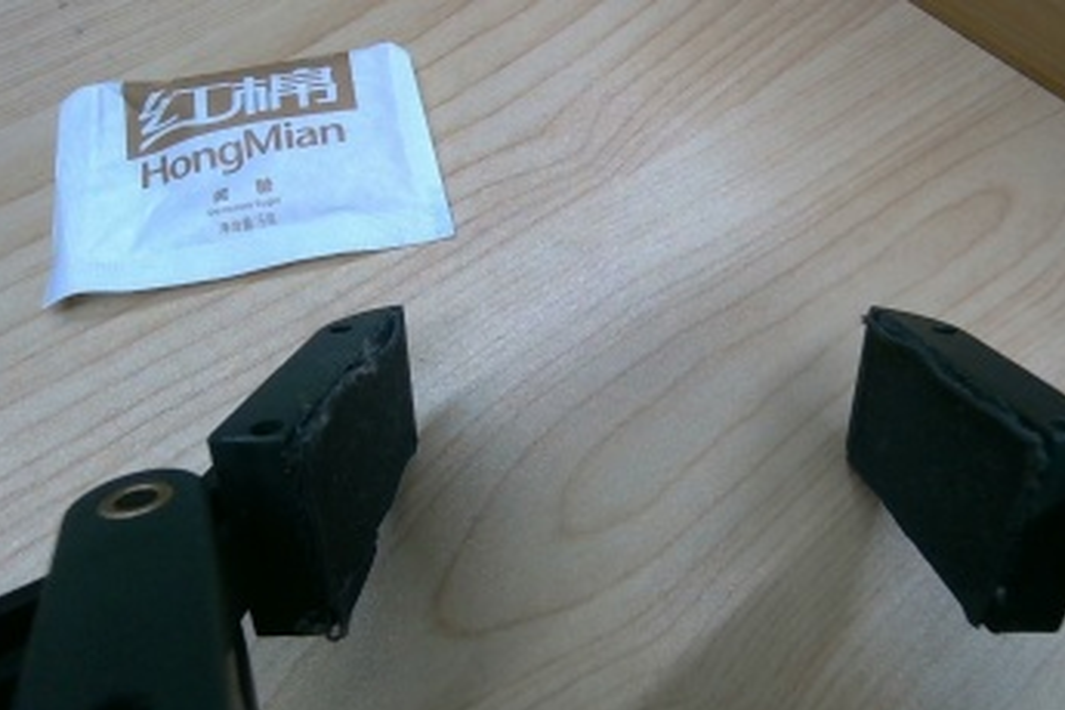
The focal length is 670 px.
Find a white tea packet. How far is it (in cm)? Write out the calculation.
Pixel: (254, 168)
Edges: (56, 196), (431, 139)
Span in pixels = √((431 - 56)² + (196 - 139)²) = 379 px
Real span ≈ 6.8 cm
Depth = focal length × real span / span in pixels = 670 × 6.8 / 379 = 12.0 cm
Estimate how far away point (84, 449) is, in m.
0.101
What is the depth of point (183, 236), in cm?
11.5
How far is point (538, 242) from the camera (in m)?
0.118
